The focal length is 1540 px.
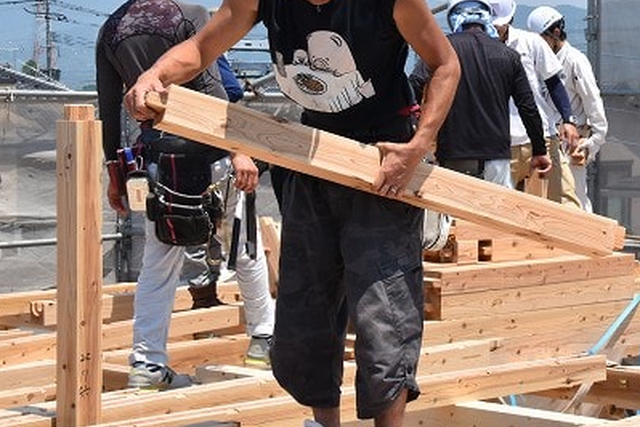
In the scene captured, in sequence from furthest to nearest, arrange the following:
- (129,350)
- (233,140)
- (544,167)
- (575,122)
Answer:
(575,122) > (544,167) > (129,350) > (233,140)

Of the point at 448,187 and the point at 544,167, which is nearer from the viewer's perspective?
the point at 448,187

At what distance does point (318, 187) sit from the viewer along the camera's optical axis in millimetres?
4191

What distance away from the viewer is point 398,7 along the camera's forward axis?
3.97 metres

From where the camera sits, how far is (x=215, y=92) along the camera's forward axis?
18.7 ft

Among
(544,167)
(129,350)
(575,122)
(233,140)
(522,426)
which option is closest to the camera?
(233,140)

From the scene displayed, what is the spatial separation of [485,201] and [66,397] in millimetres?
1352

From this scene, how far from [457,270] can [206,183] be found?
72.0 inches

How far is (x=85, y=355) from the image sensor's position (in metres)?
4.51

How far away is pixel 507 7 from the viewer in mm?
8912

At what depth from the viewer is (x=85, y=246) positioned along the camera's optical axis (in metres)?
4.49

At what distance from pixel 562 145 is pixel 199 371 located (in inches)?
174

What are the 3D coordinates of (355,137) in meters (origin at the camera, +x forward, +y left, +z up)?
(4.17, -0.10, 0.21)

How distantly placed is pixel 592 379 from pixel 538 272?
6.02ft

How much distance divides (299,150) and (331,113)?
0.95 feet

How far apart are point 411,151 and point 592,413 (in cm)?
350

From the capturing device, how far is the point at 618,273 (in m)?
7.80

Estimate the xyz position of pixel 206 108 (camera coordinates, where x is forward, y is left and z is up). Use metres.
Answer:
(3.88, 0.29, 0.26)

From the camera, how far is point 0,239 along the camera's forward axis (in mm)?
11284

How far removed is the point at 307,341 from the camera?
4.22m

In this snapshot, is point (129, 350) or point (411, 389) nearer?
point (411, 389)

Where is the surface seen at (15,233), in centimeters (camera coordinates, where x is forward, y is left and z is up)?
(1136, 222, -15)

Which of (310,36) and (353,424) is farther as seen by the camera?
(353,424)
